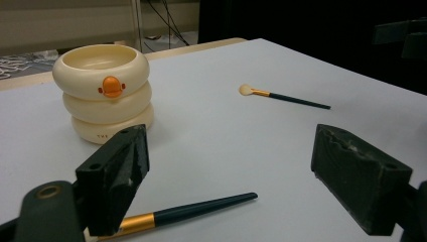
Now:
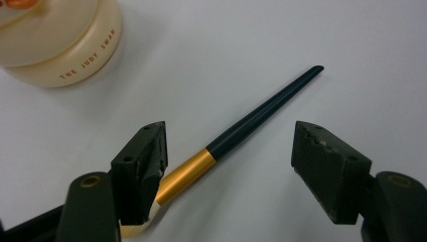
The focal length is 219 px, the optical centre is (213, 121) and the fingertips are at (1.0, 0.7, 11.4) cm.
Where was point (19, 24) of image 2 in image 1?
[100, 103]
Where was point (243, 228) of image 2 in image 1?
out of view
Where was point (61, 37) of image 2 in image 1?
[114, 116]
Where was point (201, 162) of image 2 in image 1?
[144, 220]
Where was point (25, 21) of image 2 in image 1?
[103, 103]
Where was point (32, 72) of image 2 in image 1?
[84, 126]
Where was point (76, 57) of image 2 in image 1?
[112, 130]
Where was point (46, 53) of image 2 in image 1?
[100, 120]
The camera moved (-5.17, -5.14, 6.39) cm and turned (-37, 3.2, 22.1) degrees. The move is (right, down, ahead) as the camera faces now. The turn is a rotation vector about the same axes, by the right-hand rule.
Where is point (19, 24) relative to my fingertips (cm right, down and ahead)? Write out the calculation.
In image 1: (100, 103)
Lens distortion: small
Without the rotation = (100, 103) rotated by (37, -3.2, -22.1) degrees = (25, -3)
Parallax in y = -3 - 24 = -27 px
Pixels from centre = -3 - 121 = -124 px
Depth = (focal length * move down - pixels from centre * move ahead) / parallax = (219 * (-5.14) - (-124) * 6.39) / (-27) = (-1125.66 - (-792.36)) / (-27) = -333.3 / (-27) = 12.3 cm
Right of the camera = (x - centre x) * depth / focal length = (19 - 213) * 12.3 / 219 = -10.9 cm
Down from the camera = (y - centre y) * depth / focal length = (24 - 121) * 12.3 / 219 = -5.4 cm
Offset = (right, down, depth) - fingertips = (-10.9, -5.4, 12.3) - (1.0, 0.7, 11.4) = (-11.9, -6.1, 0.9) cm
Between the fingers? no
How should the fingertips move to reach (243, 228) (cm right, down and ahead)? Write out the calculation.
In image 1: out of view, so can't triangulate
Estimated depth: about 14.1 cm
Right of the camera = (x - centre x) * depth / focal length = (243 - 213) * 14.1 / 219 = 1.9 cm
Down from the camera = (y - centre y) * depth / focal length = (228 - 121) * 14.1 / 219 = 6.9 cm
Offset = (right, down, depth) - fingertips = (1.9, 6.9, 14.1) - (1.0, 0.7, 11.4) = (0.9, 6.2, 2.7) cm
Between the fingers? no
